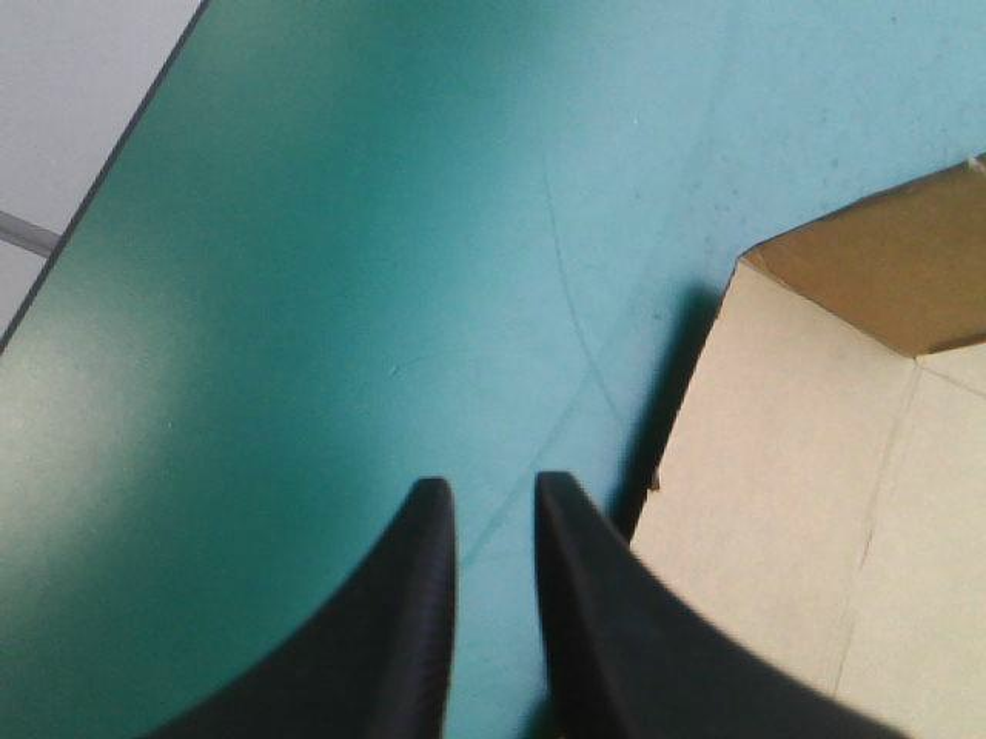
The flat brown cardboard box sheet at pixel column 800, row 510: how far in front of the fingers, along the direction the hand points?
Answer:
16.0 cm
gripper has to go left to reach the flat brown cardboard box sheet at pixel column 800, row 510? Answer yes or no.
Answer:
no
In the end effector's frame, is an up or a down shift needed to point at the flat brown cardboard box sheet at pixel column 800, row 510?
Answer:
down
